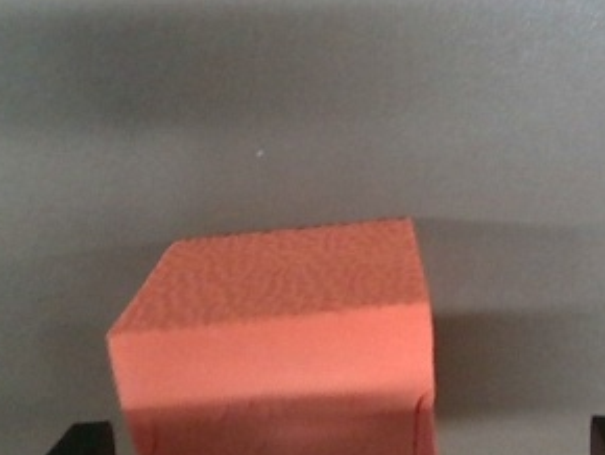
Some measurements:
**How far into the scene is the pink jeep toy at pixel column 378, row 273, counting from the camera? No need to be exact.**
not found

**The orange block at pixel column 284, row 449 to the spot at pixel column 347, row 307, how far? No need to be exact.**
approx. 1 inch

